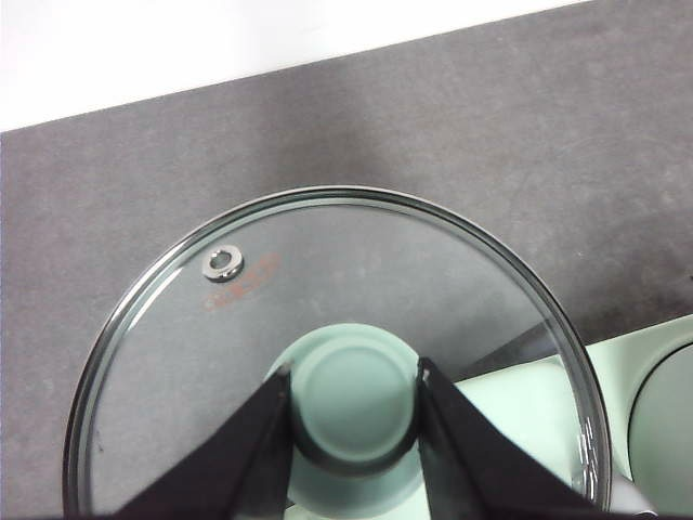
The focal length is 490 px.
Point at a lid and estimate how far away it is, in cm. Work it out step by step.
Position in the image: (292, 264)
Endpoints: (92, 351), (579, 344)
Size in the image = √((579 - 92)² + (351 - 344)²) = 487 px
True size ≈ 14.6 cm
Distance from the camera = focal length · true size / size in the image = 490 · 14.6 / 487 = 14.7 cm
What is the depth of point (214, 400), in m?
0.341
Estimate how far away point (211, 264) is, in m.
0.155
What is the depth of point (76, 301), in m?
0.378
